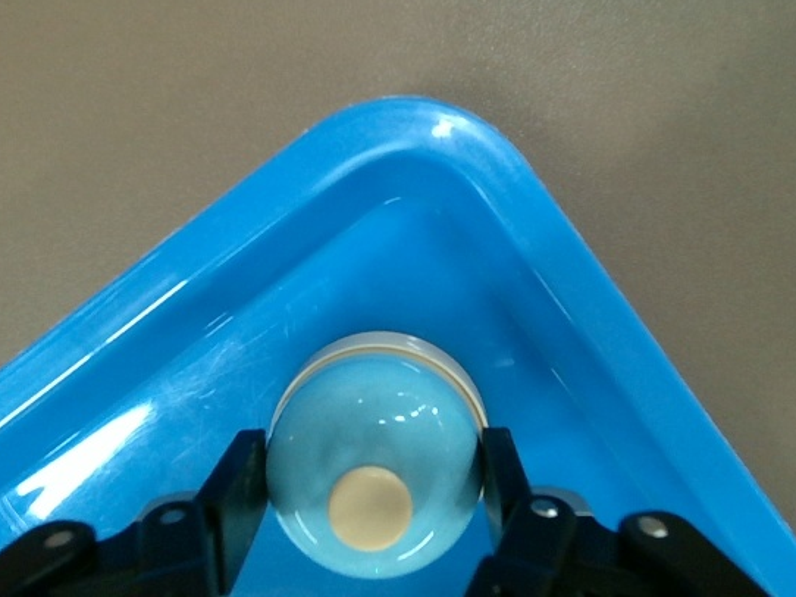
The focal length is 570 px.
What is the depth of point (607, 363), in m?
0.142
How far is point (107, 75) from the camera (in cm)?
17.0
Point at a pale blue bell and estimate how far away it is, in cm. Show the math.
Position in the image: (375, 458)
Opposite edges: (268, 447), (478, 462)
Span in pixels = √((478 − 268)² + (462 − 447)²) = 211 px
Physical span ≈ 5.4 cm
Distance = focal length × physical span / span in pixels = 570 × 5.4 / 211 = 14.6 cm
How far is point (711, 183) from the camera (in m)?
0.169
